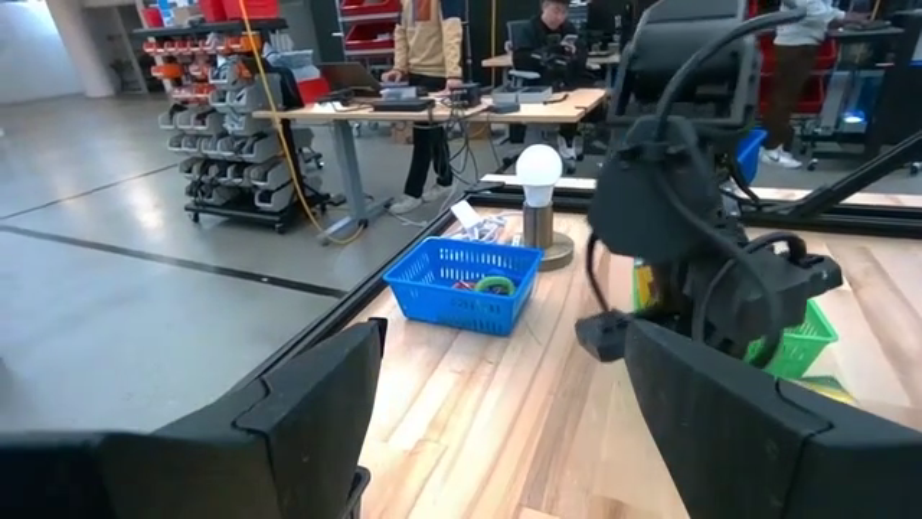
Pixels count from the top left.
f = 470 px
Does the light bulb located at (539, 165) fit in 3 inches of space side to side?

yes

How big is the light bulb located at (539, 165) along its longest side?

3.0 inches

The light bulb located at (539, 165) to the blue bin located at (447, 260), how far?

6.5 inches

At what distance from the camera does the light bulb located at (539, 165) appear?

22.7 inches

